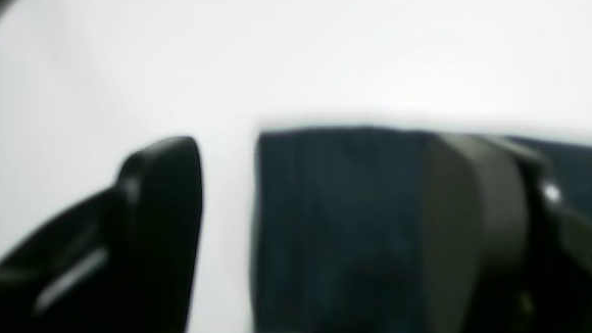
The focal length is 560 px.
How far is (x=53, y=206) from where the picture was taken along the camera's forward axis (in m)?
0.232

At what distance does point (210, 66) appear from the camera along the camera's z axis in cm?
27.1

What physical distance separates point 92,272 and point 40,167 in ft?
0.595

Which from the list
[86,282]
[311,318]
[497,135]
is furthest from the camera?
[497,135]

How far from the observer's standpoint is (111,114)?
0.839 feet

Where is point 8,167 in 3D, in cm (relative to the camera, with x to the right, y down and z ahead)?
(-12.1, 0.1, 24.0)

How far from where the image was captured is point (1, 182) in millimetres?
237

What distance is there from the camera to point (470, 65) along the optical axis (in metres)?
0.280

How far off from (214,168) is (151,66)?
0.063 metres

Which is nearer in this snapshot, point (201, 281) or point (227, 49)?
point (201, 281)

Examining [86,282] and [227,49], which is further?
[227,49]

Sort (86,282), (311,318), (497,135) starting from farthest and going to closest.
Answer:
(497,135)
(311,318)
(86,282)

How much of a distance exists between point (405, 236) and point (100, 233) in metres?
0.168

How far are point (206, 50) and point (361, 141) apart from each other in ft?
0.290

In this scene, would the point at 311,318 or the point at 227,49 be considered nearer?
the point at 311,318

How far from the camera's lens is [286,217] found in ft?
0.769

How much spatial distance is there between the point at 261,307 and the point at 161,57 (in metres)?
0.132

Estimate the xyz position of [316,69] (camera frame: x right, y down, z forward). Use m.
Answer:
(0.010, -0.046, 0.274)

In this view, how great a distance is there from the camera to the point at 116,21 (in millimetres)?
283

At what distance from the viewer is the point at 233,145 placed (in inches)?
9.87

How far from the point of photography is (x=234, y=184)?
0.241 m

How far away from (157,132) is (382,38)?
0.121 meters

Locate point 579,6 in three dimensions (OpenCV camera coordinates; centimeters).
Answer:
(15.6, -8.8, 30.5)
